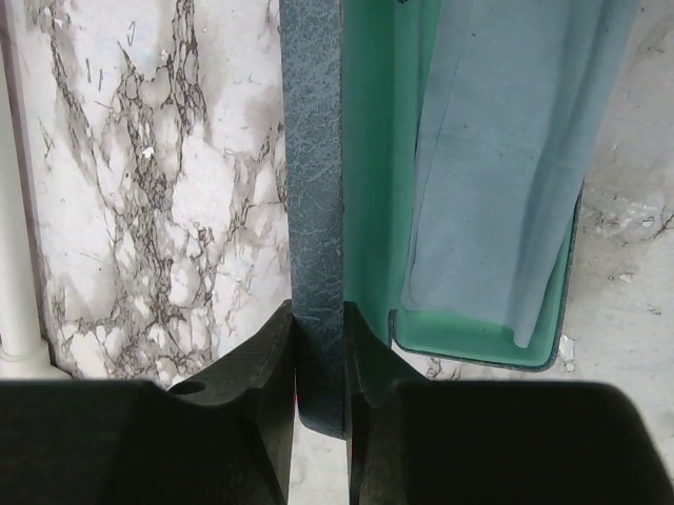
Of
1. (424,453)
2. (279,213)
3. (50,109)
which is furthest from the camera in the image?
(50,109)

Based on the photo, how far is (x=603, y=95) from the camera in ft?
0.493

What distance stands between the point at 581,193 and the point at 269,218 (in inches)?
5.84

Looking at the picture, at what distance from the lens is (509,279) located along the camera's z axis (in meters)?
0.176

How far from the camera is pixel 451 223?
7.03 inches

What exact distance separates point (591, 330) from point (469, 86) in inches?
4.67

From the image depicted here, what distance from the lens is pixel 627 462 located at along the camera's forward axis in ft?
0.096

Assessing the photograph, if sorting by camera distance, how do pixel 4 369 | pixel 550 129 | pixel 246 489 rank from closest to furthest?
pixel 246 489 → pixel 550 129 → pixel 4 369

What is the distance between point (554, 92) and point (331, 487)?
27.0cm

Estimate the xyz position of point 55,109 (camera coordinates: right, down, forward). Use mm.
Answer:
(-179, -93, 256)

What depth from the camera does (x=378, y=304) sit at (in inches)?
6.34

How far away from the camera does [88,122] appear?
249mm

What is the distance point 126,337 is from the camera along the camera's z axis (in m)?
0.310

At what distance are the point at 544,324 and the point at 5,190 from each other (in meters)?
0.338

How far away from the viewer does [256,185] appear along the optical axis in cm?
22.0

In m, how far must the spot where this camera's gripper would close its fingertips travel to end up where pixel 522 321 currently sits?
0.086

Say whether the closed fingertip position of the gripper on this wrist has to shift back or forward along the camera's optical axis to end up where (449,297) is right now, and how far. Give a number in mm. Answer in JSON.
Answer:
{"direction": "forward", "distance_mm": 35}

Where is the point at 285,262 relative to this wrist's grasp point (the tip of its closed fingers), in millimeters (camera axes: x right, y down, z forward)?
(-24, -16, 81)

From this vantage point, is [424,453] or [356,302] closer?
[424,453]

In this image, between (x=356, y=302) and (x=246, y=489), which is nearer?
(x=246, y=489)

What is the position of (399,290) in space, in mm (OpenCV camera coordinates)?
(26, 15, 183)

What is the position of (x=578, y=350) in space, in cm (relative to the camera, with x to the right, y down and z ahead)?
(10.9, 4.3, 18.7)

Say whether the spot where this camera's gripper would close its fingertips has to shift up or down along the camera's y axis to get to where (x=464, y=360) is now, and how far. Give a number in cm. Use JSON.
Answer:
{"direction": "down", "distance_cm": 2.6}

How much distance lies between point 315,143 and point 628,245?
13.9cm

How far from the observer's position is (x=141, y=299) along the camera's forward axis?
0.288m

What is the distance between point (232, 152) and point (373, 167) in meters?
0.112

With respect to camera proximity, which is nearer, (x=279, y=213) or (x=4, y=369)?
(x=279, y=213)
